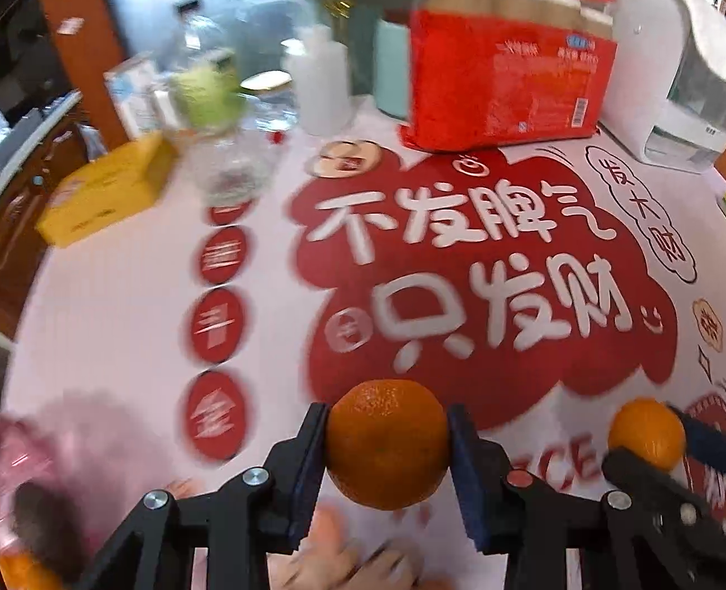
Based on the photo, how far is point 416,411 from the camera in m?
0.10

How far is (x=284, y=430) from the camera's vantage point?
19.0cm

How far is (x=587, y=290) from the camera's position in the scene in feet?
0.76

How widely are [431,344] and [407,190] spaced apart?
150mm

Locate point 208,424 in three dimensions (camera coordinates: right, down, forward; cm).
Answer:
(-10.0, 8.0, 19.3)

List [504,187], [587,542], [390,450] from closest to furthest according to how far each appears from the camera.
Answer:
[587,542] < [390,450] < [504,187]

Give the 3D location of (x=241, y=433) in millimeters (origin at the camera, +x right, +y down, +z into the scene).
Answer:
(-76, 83, 189)

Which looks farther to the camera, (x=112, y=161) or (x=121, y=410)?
(x=112, y=161)

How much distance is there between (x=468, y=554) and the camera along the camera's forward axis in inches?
5.60

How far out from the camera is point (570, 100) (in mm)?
294

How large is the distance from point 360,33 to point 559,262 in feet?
1.22

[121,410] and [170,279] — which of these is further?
[170,279]

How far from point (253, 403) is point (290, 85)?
33.2cm

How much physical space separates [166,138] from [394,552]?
1.533 feet

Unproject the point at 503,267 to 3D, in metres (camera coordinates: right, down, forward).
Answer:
(0.106, -0.022, 0.245)

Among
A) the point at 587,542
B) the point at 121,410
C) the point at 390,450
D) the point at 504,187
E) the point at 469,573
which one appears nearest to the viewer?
the point at 587,542

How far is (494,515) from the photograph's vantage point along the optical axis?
62mm

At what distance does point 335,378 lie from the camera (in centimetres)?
20.6

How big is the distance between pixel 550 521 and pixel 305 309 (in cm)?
20.1

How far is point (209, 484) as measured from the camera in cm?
17.2

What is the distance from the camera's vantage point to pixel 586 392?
7.34 inches

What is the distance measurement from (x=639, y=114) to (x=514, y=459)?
44.3cm

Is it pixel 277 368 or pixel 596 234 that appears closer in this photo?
pixel 277 368
